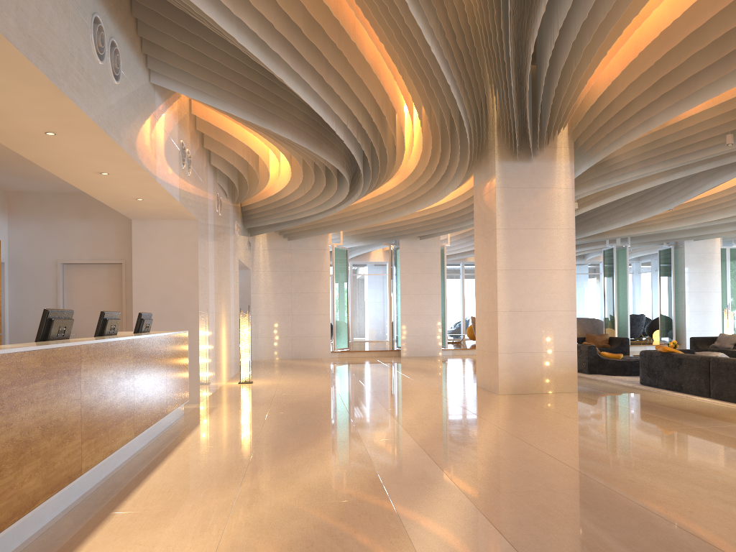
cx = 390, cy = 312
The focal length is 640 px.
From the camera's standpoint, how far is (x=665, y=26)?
611 cm

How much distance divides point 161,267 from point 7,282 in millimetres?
2110

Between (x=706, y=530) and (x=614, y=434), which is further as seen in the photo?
(x=614, y=434)

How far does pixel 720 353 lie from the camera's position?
29.3ft

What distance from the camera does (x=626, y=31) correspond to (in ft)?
21.6

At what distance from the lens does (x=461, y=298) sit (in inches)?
1067

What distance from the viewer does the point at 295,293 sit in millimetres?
18954

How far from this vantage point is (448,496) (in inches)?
165

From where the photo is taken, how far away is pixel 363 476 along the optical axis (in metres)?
4.74

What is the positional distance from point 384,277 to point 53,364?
23.2m

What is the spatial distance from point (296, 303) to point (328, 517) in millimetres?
15439

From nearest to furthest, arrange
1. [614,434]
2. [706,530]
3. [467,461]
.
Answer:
1. [706,530]
2. [467,461]
3. [614,434]

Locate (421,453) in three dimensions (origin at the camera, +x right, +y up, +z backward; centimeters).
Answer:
(27, -122, -554)

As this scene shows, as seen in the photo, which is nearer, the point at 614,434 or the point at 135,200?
the point at 614,434

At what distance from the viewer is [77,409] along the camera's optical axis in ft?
13.6

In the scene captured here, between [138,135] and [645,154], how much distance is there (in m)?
7.82

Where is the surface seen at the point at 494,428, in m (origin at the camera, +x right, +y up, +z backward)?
(1.11, -1.22, -6.74)

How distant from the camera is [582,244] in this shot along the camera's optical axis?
22.6 metres

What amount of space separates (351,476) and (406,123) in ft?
27.5

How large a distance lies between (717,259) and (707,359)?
13486 millimetres

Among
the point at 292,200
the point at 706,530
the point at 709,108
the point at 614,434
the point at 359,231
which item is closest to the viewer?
the point at 706,530

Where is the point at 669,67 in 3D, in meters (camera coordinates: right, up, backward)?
(2.96, 2.60, -6.75)

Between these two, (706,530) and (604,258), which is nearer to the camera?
(706,530)
